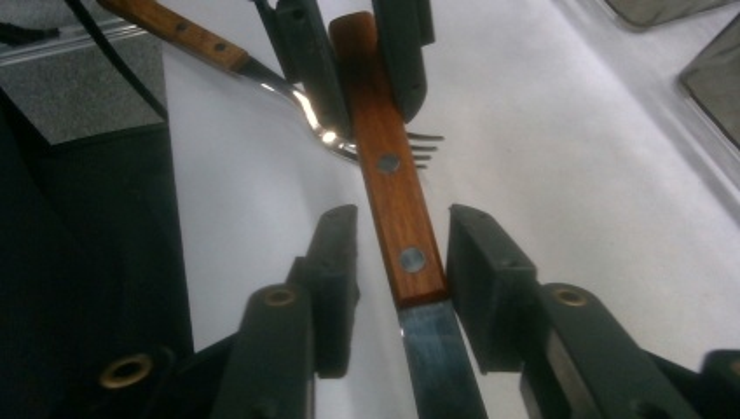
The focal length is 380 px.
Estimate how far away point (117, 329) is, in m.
0.16
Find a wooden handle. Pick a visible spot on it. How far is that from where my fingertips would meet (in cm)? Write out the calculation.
Where the fingertips would meet: pixel (399, 231), depth: about 11.2 cm
Wooden handle: pixel (409, 250), depth: about 9.0 cm
Forward = object depth - fingertip depth = 9.0 - 11.2 = -2.2 cm
Right of the fingertips: about 0.1 cm
Down from the fingertips: about 0.3 cm
Straight-line distance = sqrt(forward^2 + right^2 + down^2) = sqrt((-2.2)^2 + 0.1^2 + 0.3^2) = 2.2 cm
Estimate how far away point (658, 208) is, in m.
0.16
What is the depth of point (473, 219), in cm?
8.1
